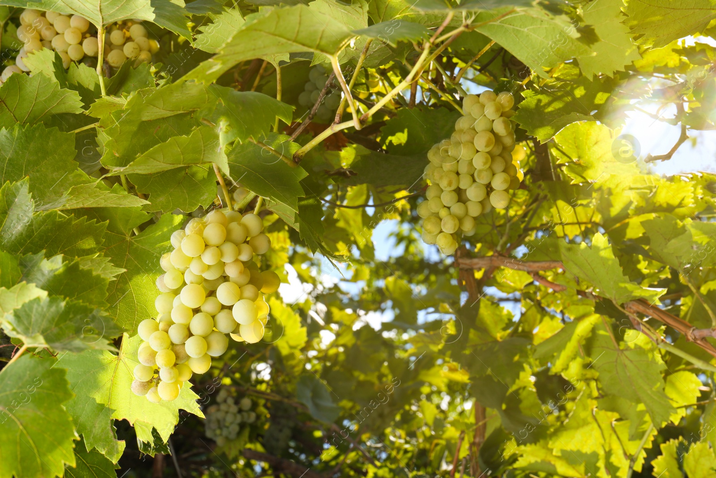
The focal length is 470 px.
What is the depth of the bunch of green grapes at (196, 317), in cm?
49.9
